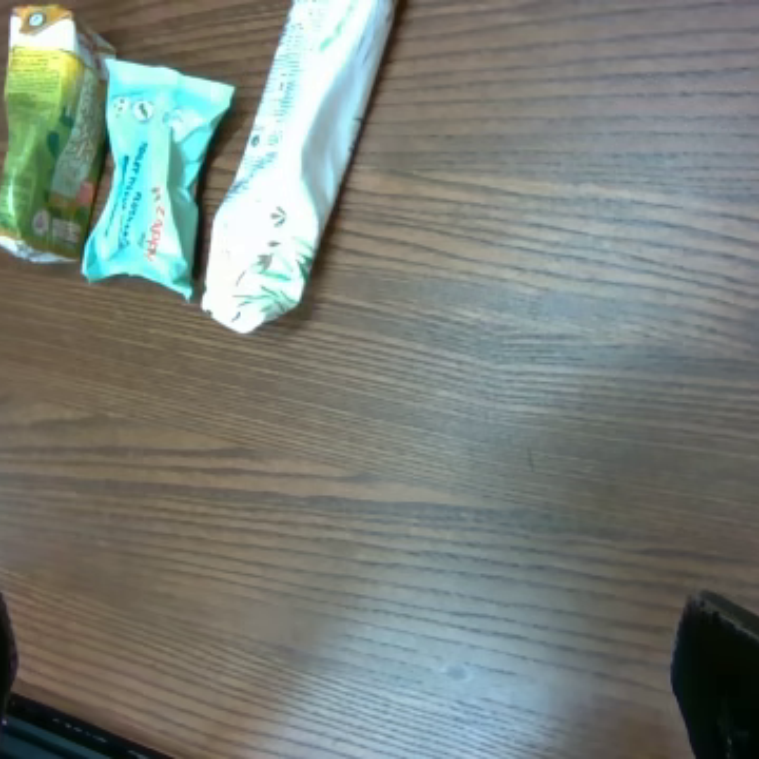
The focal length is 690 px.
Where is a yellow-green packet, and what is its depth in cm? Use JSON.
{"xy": [57, 51], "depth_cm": 36.3}
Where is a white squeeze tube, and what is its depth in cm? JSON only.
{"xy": [273, 213], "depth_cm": 35.3}
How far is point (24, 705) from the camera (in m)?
0.461
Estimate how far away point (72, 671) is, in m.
0.449
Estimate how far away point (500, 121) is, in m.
0.344
